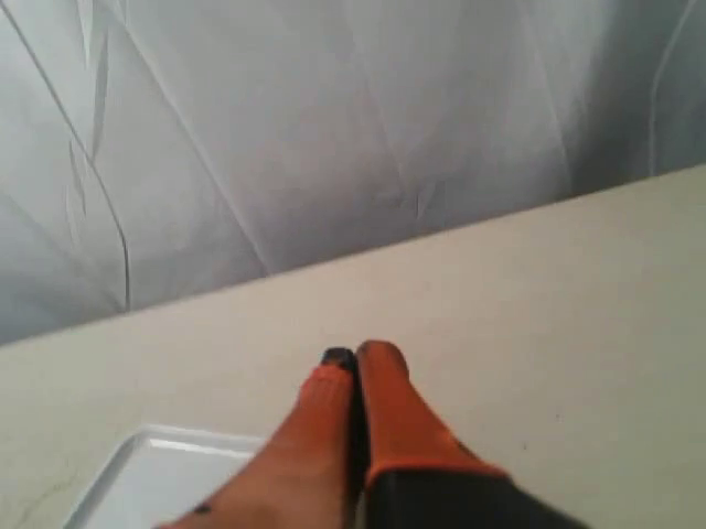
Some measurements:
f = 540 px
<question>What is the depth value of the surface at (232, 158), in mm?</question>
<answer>~740 millimeters</answer>
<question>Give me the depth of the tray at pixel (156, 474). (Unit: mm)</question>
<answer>~508 millimeters</answer>
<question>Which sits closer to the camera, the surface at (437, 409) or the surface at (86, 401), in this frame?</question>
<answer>the surface at (437, 409)</answer>
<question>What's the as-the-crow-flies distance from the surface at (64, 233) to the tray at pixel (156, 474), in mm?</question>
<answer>~453 millimeters</answer>
